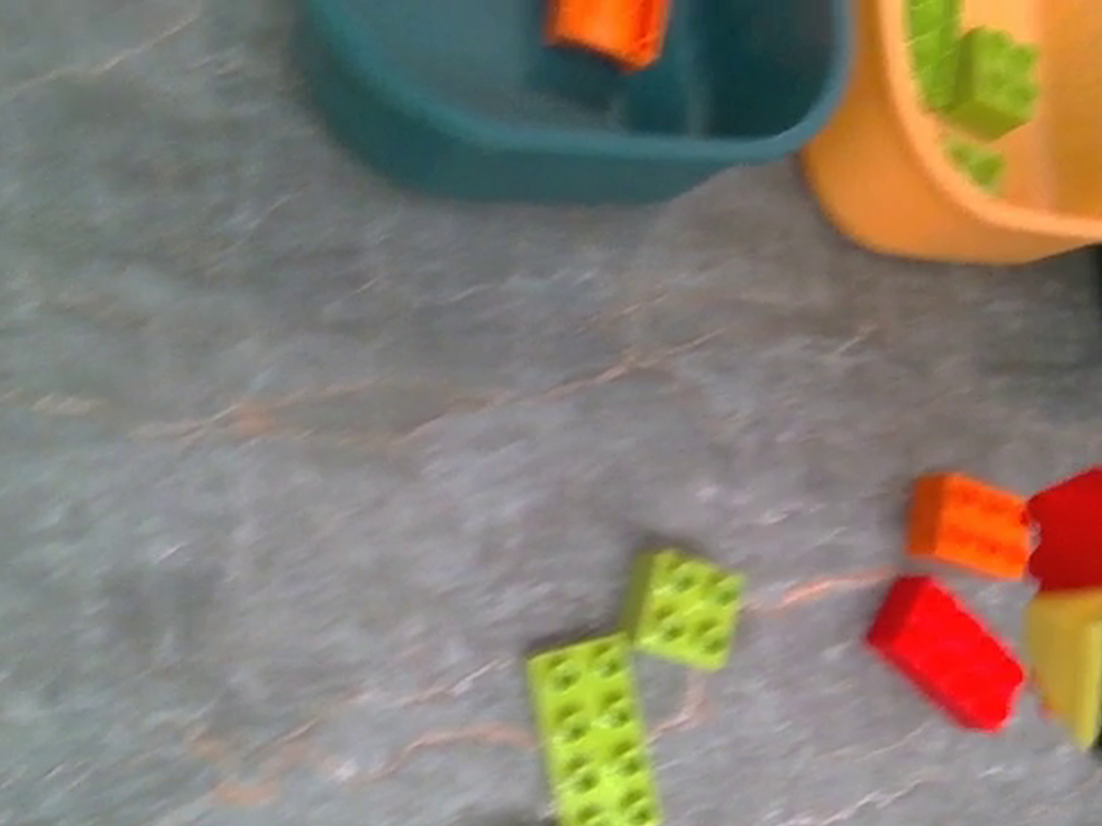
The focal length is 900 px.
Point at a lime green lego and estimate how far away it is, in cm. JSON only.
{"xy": [582, 692], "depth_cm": 27.7}
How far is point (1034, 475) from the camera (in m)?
0.390
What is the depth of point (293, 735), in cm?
24.8
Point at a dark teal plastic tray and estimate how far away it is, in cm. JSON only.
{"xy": [471, 78], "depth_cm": 28.0}
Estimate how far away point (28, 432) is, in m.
0.223
